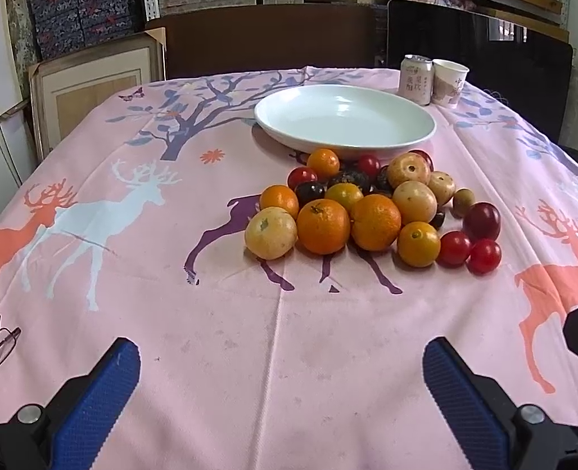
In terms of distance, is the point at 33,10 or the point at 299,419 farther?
the point at 33,10

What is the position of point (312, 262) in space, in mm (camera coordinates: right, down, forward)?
(19, 23, 286)

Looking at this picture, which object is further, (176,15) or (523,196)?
(176,15)

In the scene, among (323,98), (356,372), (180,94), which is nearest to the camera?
(356,372)

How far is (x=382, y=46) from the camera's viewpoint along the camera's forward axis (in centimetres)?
120.0

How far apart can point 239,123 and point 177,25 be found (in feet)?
3.17

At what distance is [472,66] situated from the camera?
1158mm

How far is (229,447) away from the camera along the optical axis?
16.7 centimetres

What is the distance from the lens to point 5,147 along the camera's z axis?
3.518 ft

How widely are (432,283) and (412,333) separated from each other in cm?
5.7

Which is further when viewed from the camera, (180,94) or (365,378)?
(180,94)

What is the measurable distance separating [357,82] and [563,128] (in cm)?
138.5

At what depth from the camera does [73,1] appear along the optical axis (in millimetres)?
1035

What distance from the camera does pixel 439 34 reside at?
1.09 metres

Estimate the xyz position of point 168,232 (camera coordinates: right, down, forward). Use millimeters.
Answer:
(-114, -3, 316)

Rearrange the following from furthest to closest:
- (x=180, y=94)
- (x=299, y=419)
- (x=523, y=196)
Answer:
1. (x=180, y=94)
2. (x=523, y=196)
3. (x=299, y=419)

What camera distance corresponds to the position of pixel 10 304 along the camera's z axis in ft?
0.76

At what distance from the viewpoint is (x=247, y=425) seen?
178 millimetres

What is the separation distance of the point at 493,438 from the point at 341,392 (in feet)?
0.47

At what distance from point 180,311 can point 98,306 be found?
7.1 centimetres

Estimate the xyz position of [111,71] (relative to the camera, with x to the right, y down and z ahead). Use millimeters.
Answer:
(-700, -657, 1138)

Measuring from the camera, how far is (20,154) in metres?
1.18

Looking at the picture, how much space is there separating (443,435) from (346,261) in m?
0.16
